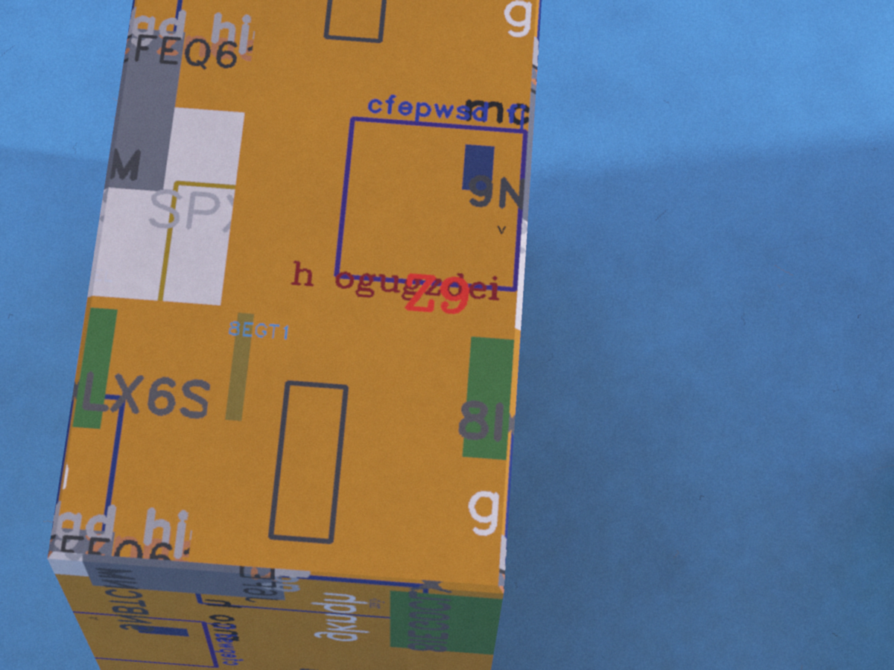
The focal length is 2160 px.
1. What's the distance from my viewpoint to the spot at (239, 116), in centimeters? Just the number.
31.2
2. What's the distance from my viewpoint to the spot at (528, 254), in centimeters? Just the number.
53.7
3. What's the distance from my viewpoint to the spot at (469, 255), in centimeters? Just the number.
30.4
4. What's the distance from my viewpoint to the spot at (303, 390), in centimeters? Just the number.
29.5
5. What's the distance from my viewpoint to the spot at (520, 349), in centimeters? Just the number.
52.7
